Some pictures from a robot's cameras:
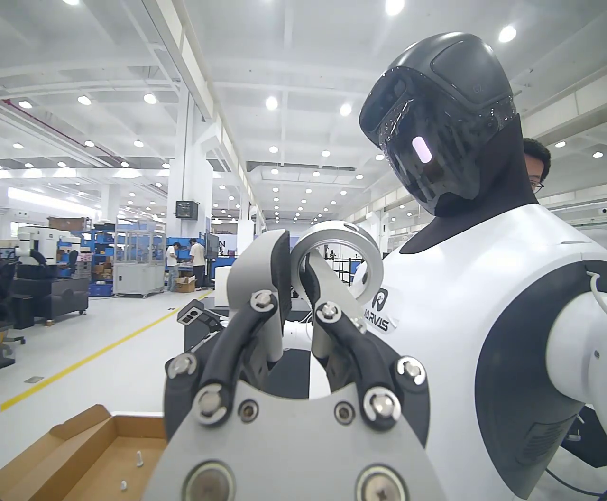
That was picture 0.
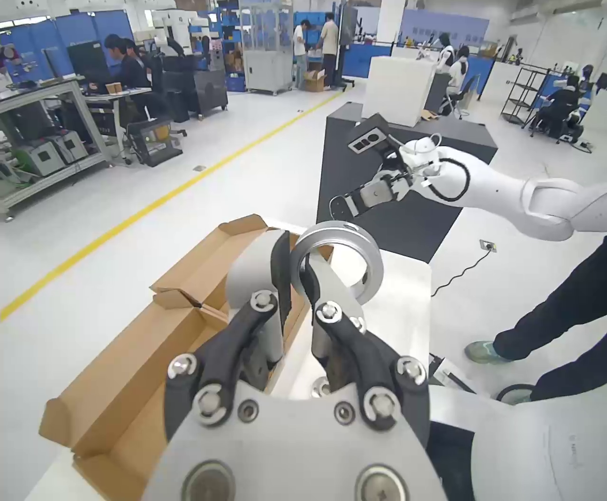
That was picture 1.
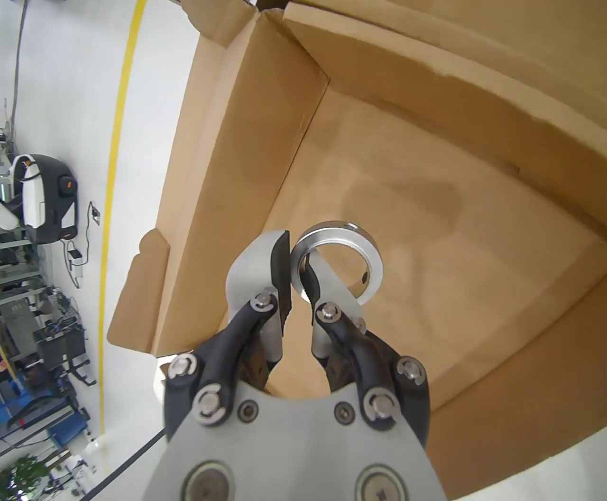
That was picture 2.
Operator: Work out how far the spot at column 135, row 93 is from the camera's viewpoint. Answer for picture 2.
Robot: That's 1.22 m.
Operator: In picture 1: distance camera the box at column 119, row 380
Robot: Roughly 0.42 m.
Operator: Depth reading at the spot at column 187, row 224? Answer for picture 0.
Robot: Its depth is about 5.85 m.
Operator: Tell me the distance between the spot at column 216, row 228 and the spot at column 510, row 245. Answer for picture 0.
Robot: Somewhere around 8.10 m.
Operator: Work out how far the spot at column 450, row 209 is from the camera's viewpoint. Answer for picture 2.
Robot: The spot at column 450, row 209 sits about 0.14 m away.
